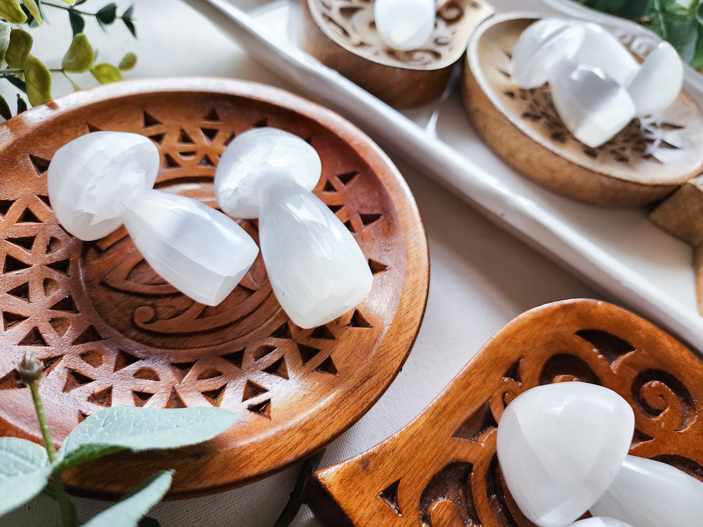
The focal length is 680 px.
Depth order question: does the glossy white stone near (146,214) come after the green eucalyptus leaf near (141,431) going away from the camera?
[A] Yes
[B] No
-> A
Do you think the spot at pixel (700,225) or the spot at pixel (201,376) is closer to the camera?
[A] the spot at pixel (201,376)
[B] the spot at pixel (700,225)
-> A
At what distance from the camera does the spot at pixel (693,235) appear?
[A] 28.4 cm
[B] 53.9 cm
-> A
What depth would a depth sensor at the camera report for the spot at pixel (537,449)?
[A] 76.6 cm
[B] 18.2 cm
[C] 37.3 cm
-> B
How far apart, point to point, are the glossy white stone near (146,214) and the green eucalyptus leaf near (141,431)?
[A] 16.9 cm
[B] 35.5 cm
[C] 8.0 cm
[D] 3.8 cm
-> C
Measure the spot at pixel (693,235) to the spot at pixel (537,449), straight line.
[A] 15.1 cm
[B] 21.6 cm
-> A
